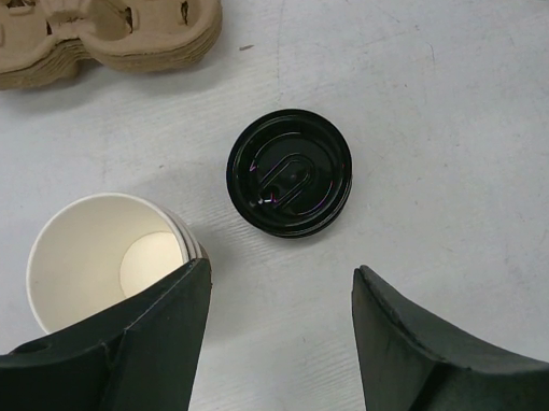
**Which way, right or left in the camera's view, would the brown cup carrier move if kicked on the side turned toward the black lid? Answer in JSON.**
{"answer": "left"}

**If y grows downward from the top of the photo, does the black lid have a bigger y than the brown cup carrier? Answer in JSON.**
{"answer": "yes"}

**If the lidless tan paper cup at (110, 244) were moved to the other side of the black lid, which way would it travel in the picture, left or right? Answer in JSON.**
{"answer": "right"}

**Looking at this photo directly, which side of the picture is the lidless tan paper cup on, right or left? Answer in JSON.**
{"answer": "left"}

